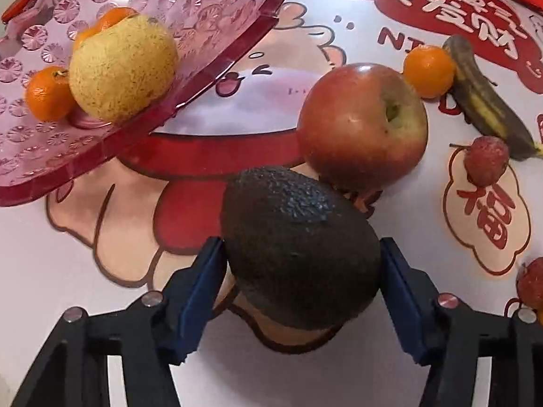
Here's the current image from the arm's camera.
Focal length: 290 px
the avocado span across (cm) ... 5.7
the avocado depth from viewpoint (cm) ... 9.1
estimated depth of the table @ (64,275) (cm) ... 12.2
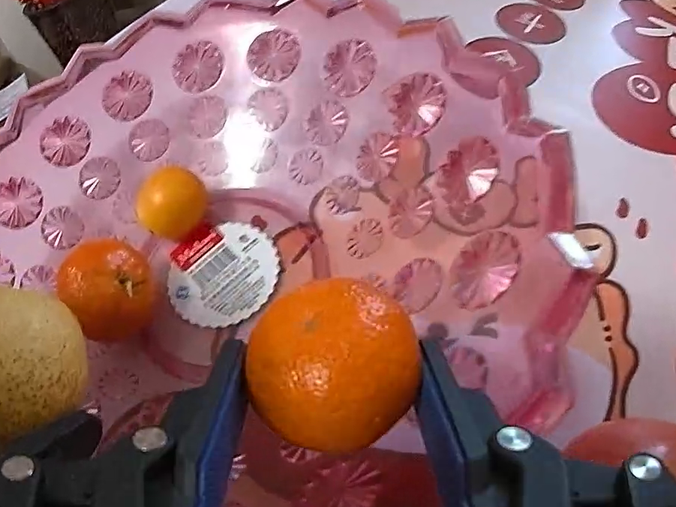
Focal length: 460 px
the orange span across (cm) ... 4.1
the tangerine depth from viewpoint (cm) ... 16.3
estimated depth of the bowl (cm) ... 20.5
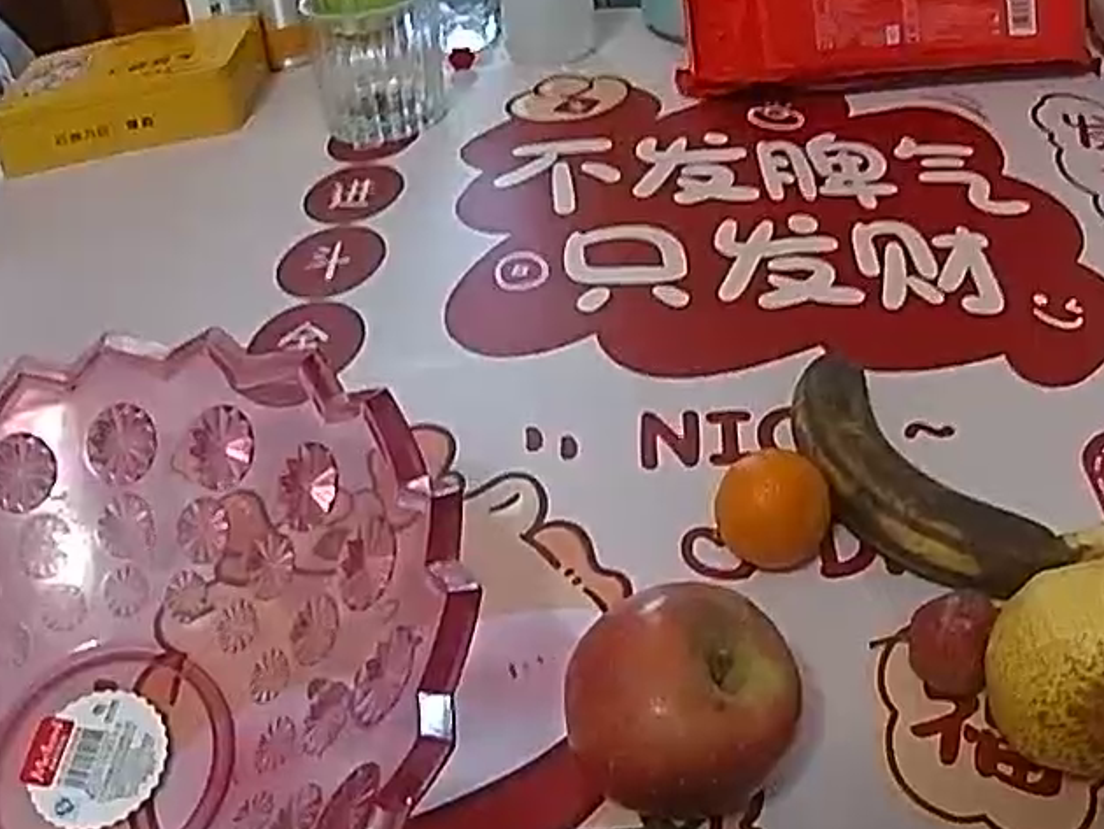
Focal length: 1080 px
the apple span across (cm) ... 6.7
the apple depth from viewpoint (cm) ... 27.9
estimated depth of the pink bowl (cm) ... 33.1
